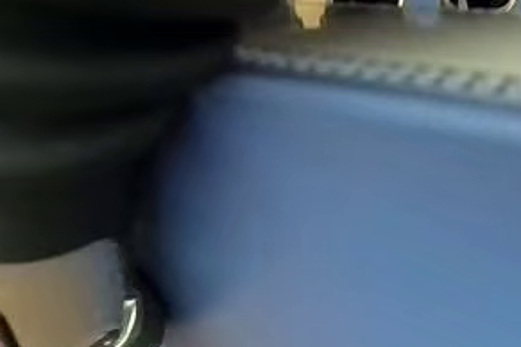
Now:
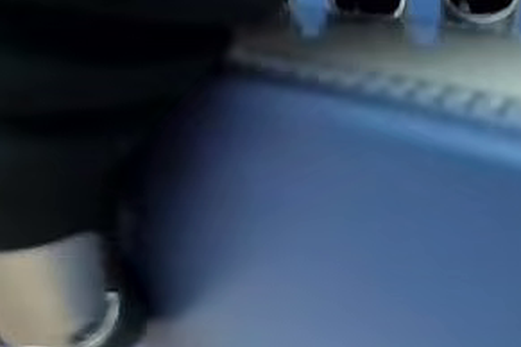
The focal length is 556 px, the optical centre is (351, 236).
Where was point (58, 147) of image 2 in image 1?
on the gripper
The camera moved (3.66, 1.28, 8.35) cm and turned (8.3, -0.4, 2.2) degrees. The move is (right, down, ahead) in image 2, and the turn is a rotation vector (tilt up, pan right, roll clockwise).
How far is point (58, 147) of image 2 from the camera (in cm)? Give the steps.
In image 1: it moves with the camera, so can't triangulate
Estimated depth ≈ 7.2 cm
